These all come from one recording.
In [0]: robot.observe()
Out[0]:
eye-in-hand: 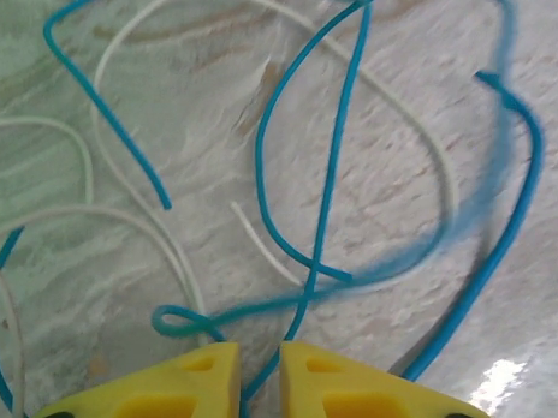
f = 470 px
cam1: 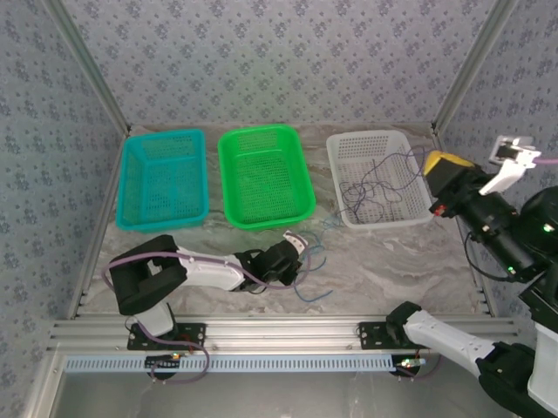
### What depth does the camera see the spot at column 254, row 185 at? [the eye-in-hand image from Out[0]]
11.8 cm

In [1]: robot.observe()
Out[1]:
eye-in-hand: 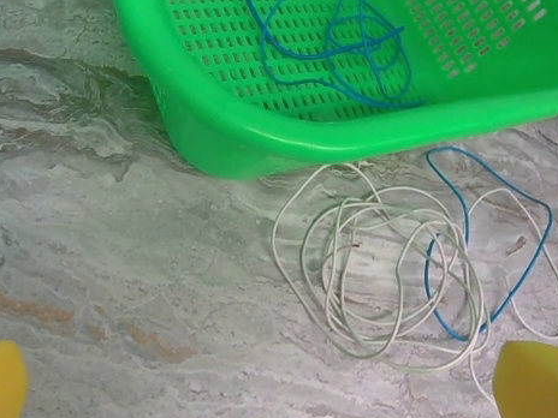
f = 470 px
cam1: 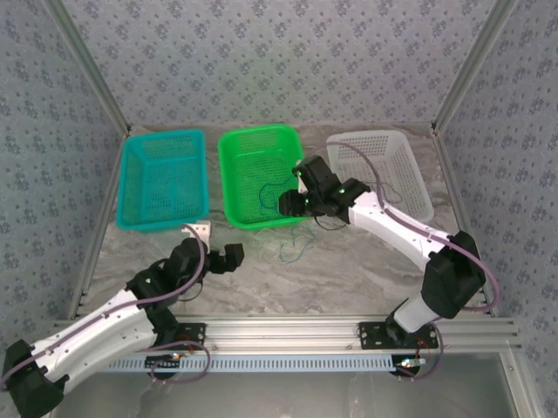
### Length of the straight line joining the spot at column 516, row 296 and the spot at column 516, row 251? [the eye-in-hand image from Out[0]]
1.1 cm

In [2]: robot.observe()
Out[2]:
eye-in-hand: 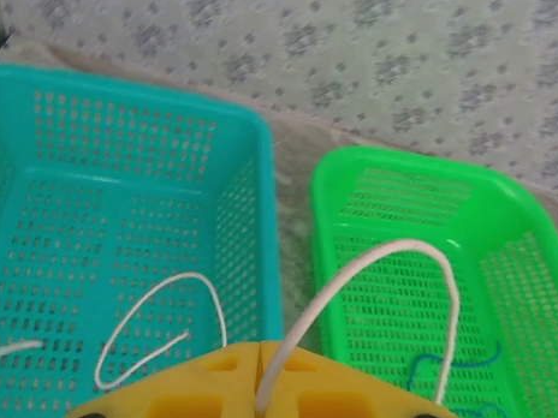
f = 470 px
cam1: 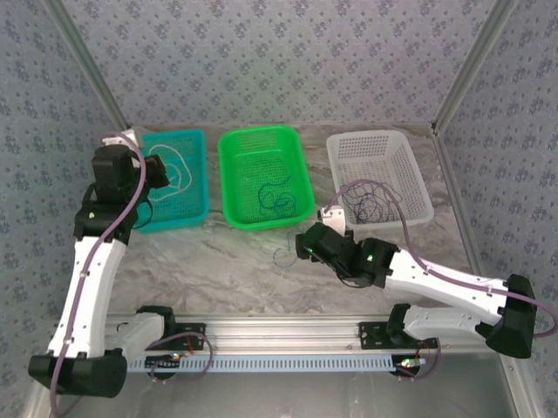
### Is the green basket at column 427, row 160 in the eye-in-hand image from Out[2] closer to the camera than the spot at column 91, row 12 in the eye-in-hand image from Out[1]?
No

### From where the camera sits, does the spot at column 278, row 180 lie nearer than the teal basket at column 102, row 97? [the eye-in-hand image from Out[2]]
No

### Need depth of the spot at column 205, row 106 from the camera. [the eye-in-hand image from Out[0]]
12.2 cm

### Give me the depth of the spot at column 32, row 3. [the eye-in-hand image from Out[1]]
24.4 cm

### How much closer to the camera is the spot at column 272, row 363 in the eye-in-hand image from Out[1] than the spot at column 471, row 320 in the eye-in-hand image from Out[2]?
29.8 cm

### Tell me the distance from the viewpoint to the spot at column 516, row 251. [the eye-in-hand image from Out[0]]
12.1 cm

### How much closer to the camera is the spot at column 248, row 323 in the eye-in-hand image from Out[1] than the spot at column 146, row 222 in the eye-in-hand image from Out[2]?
23.6 cm

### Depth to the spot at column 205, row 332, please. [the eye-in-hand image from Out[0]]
10.9 cm

